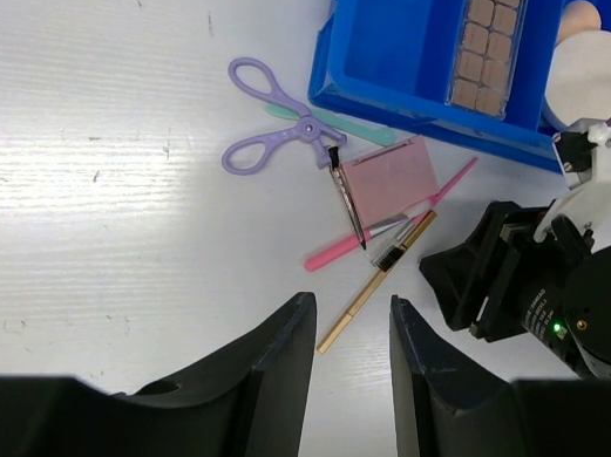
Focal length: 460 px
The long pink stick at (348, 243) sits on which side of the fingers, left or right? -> left
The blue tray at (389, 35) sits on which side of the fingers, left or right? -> right
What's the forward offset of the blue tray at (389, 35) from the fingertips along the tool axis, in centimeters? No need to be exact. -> approx. 28cm
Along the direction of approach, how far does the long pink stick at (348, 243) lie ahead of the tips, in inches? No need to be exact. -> approx. 6in
